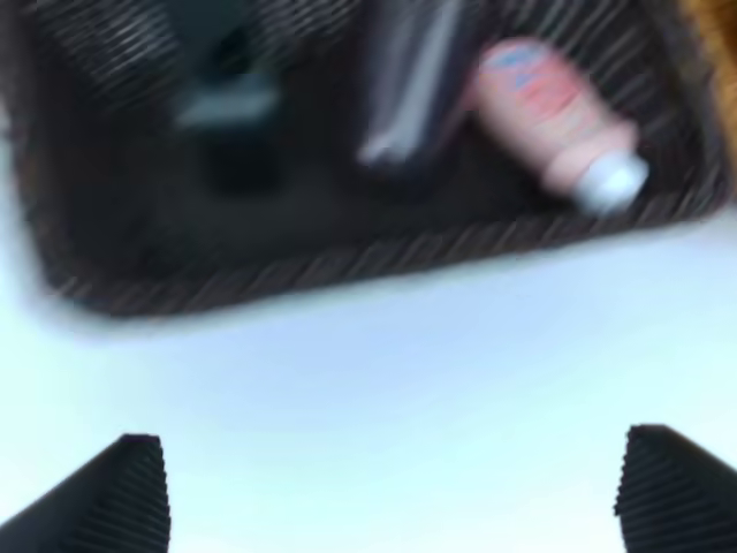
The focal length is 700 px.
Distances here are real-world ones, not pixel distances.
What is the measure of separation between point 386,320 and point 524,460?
8.1 cm

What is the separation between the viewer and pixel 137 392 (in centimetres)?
29.3

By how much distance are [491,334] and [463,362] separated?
1.8cm

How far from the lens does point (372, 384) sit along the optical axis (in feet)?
0.975

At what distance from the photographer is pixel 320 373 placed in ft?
0.979

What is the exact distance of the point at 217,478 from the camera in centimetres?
28.0

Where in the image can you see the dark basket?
[344,259]

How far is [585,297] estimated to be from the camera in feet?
1.028

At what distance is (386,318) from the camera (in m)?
0.309

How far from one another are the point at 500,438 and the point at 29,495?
19.0 cm

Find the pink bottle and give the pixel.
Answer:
[553, 116]

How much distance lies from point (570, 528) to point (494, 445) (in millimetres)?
43

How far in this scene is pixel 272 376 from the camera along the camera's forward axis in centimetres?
29.6

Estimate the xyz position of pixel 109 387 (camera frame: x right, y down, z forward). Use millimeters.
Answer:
(-106, 48, 293)

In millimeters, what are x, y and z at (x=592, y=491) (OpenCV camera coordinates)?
(92, 89, 287)

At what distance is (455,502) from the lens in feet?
0.917
